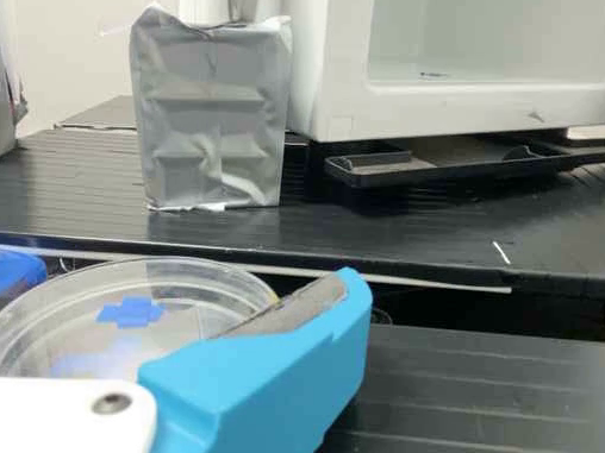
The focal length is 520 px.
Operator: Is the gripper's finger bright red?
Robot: No, it's bright blue.
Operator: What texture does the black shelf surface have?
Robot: It has long parallel grooves running across it.
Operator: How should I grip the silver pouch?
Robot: Gently, by its sides.
Operator: Depth to the raised black shelf seen at [370, 234], please. (in inches)
Robot: approx. 11.9 inches
